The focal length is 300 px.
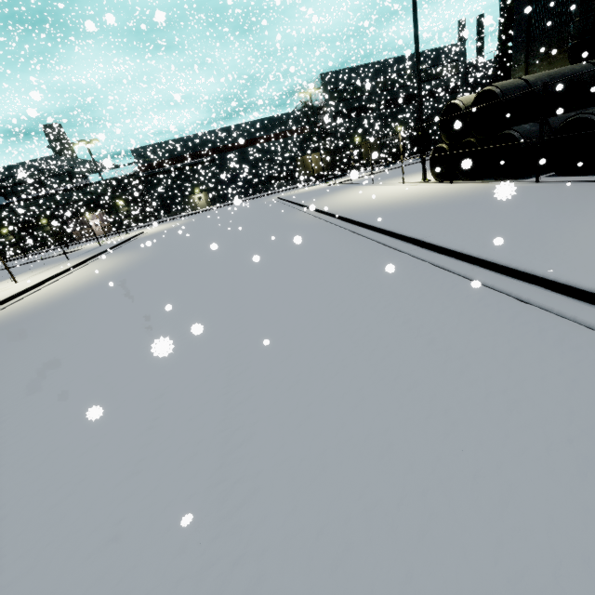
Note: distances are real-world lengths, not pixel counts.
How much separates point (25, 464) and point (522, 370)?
5.89 meters

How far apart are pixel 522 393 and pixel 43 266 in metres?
29.6

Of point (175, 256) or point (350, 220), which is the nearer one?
point (350, 220)

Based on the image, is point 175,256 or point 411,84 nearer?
point 175,256

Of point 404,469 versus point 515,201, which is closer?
point 404,469

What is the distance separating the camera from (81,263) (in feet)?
65.0

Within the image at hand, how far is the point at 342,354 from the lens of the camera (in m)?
4.16

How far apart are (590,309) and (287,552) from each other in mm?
4385

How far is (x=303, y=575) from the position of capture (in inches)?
79.1

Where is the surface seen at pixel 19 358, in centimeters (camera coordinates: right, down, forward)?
(-647, 142, 693)

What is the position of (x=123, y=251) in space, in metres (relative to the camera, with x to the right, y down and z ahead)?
(-12.88, -3.40, 21.98)

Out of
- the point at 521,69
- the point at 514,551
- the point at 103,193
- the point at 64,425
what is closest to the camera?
the point at 514,551

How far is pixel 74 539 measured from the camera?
2.60m

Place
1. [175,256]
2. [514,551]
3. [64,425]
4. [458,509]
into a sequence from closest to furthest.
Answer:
[514,551]
[458,509]
[64,425]
[175,256]

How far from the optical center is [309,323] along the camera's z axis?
520cm

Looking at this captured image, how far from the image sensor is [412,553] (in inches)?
78.3

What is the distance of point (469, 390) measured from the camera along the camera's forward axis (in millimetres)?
3109

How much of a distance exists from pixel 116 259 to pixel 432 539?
68.9 feet

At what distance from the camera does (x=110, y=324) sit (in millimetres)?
7625

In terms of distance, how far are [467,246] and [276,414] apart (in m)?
5.09

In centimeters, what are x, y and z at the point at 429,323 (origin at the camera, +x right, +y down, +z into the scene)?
(194, 38, 440)

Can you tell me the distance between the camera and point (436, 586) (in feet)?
5.94

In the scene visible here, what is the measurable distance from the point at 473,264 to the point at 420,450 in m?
4.33
